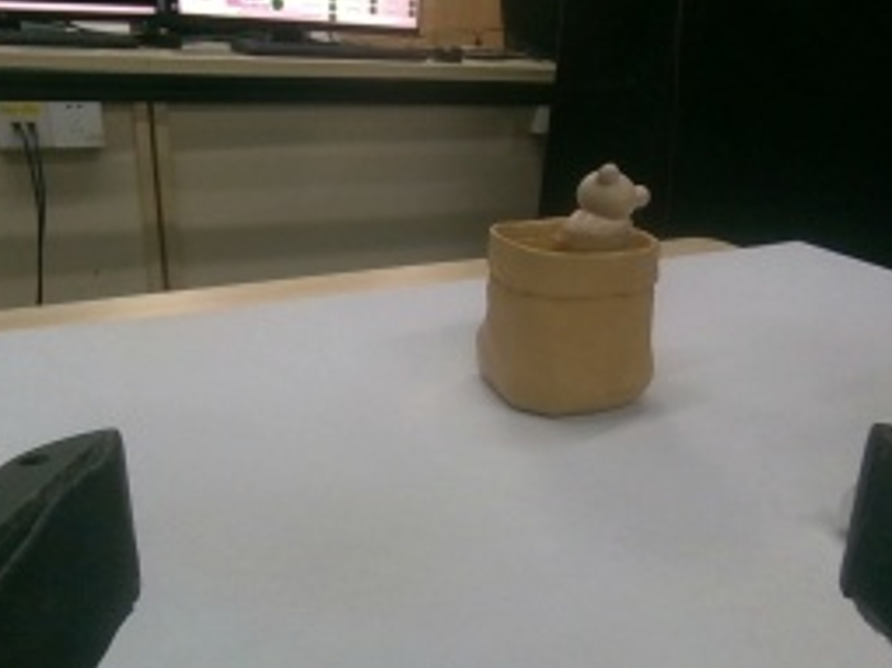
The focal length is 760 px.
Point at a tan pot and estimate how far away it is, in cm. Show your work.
Pixel: (568, 299)
Endpoints: (561, 415), (571, 254)
Apparent span = sqrt((571 - 561)^2 + (415 - 254)^2) = 161 px
True span ≈ 7.4 cm
Distance from the camera = focal length * true span / apparent span = 760 * 7.4 / 161 = 34.9 cm
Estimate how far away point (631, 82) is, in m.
1.376
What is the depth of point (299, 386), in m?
0.365
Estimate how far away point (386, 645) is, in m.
0.220
